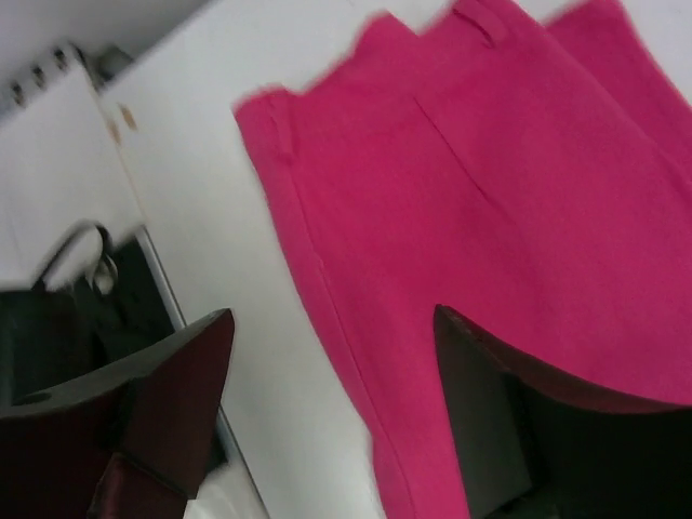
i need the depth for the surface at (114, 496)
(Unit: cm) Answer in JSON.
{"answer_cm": 7.5}
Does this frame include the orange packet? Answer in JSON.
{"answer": false}
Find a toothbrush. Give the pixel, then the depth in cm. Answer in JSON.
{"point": null, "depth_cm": null}
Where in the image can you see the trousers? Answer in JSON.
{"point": [487, 216]}
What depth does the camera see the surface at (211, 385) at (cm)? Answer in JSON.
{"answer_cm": 12.4}
